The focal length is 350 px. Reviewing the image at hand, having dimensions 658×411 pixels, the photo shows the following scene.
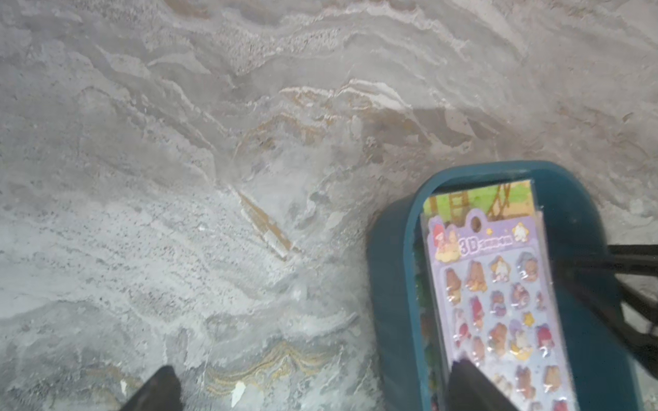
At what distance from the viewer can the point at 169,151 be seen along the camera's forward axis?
0.687ft

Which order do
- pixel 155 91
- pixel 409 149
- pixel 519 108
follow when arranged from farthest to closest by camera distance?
1. pixel 519 108
2. pixel 409 149
3. pixel 155 91

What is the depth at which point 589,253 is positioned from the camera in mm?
247

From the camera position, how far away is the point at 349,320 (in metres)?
0.24

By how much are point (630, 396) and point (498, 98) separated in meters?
0.22

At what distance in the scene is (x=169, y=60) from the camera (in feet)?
0.70

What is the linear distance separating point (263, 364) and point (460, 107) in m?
0.24

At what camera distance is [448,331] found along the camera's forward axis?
0.21 meters

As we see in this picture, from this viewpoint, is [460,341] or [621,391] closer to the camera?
[460,341]

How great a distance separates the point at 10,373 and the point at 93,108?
13.5 cm

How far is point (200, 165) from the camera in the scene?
0.706 ft

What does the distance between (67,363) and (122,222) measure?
7.2 cm

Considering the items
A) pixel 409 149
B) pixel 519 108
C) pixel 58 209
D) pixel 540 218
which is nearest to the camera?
pixel 58 209

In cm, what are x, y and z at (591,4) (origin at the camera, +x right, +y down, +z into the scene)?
(29.1, -21.0, 38.6)

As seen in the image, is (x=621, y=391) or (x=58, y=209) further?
(x=621, y=391)

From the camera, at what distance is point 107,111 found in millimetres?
198

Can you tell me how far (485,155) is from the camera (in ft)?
0.99

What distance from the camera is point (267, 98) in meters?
0.23

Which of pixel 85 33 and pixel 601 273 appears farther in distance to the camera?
pixel 601 273

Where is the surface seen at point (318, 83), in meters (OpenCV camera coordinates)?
(-0.008, -0.084, 0.251)

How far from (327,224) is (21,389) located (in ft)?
0.60

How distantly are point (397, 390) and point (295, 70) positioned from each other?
20.6cm

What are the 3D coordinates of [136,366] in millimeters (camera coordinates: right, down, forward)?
(-106, 82, 194)
